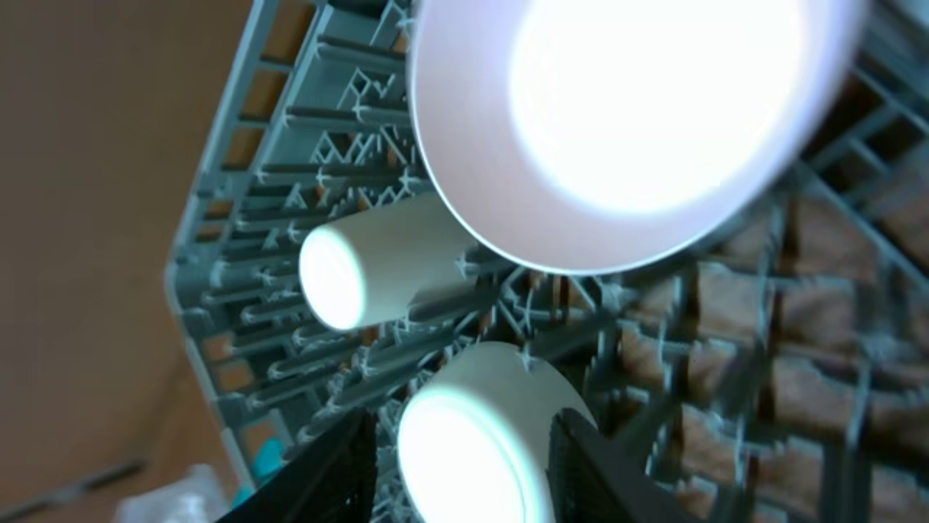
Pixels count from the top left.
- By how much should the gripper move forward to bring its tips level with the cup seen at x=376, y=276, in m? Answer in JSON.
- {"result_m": 0.140}
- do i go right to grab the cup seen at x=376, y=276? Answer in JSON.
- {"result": false}
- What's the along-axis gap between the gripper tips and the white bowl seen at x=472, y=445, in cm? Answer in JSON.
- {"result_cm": 9.7}
